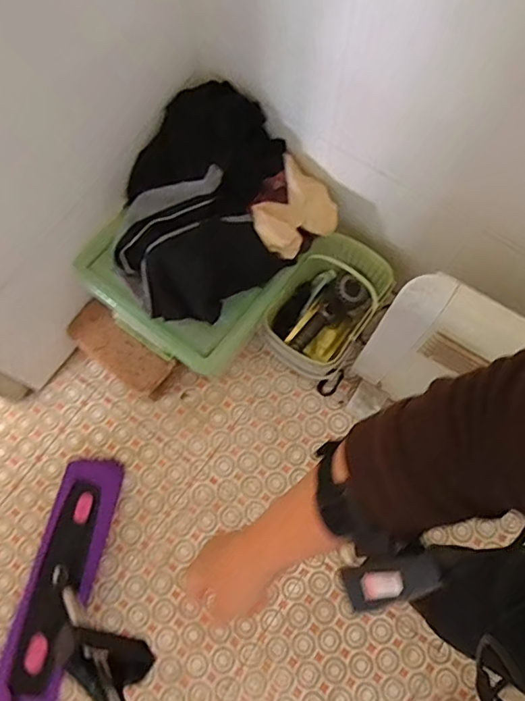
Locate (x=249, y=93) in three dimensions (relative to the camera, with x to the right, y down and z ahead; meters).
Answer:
(-0.025, -0.495, 1.017)

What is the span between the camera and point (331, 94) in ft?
2.97

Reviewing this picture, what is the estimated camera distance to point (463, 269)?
107.8 cm

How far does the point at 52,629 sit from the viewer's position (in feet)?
3.31

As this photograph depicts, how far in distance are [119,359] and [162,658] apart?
62.2cm

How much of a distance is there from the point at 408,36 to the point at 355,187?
338 mm

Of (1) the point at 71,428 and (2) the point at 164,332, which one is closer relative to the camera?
(2) the point at 164,332

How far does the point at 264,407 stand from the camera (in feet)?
4.07

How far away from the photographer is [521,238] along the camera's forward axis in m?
0.95

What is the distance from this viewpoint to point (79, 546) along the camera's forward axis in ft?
3.61

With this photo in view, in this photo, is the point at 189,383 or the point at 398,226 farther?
the point at 189,383

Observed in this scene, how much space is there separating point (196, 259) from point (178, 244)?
43 mm

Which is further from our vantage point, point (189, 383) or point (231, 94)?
point (189, 383)

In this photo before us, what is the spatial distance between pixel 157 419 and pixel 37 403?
0.29m

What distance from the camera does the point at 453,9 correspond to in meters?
0.68

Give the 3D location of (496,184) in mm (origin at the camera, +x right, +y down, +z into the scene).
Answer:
(397, -282, 895)

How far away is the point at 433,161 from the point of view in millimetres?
923

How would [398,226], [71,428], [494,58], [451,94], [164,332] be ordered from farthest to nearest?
[71,428] > [398,226] > [164,332] > [451,94] > [494,58]

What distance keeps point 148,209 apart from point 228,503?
648 millimetres

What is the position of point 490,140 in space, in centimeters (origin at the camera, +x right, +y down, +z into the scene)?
(36.1, -33.2, 83.3)

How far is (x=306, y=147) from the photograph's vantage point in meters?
1.06

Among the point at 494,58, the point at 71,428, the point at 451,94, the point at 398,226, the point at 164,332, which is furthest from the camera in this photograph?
the point at 71,428

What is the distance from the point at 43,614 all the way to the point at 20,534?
0.21m
